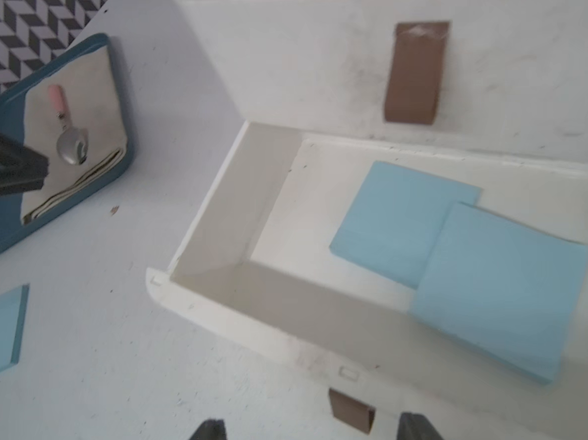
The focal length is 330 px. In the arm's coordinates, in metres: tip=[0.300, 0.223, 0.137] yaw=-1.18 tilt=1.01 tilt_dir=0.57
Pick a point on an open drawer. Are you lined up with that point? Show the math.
Open drawer: at (243, 200)
Going straight down, the gripper lands at: (348, 436)
Error right in the image: about -0.058 m
Error up in the image: about 0.137 m
Image right, in the arm's axes = (cos(yaw), sin(yaw)) = (cos(-1.18), sin(-1.18)) = (0.381, -0.925)
Image up, in the arm's axes = (-sin(yaw), cos(yaw)) = (0.925, 0.381)
Move = error right * image right + error up * image up = -0.058 * (0.381, -0.925) + 0.137 * (0.925, 0.381) = (0.105, 0.106) m
Goal = tip + move = (0.300, 0.223) + (0.105, 0.106) = (0.405, 0.329) m
Distance to move = sqrt(0.105^2 + 0.106^2) = 0.149 m
Lined up (within 0.02 m)? 0.149 >= 0.02, so no
